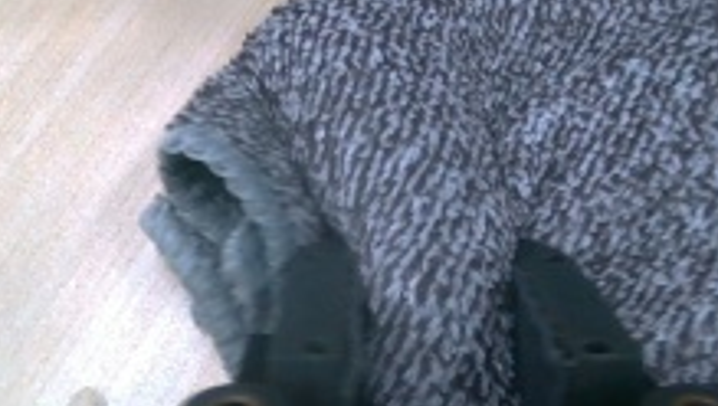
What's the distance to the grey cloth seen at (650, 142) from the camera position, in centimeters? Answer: 10 centimeters.
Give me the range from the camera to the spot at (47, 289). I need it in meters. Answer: 0.12 meters.
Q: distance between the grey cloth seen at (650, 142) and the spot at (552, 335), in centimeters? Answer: 4 centimeters.
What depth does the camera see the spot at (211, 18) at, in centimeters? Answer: 14 centimeters.
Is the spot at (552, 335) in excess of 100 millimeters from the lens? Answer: No.
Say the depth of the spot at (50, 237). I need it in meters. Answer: 0.12 meters.
